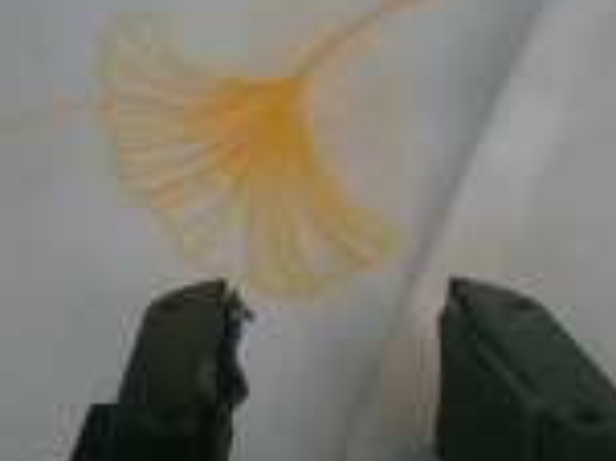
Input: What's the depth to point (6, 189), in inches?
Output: 5 in
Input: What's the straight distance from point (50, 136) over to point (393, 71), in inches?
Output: 2 in
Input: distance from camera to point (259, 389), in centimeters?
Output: 12 cm
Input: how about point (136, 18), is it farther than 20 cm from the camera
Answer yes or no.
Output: no
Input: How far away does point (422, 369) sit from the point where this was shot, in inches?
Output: 5 in
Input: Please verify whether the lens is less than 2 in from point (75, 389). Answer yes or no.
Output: no
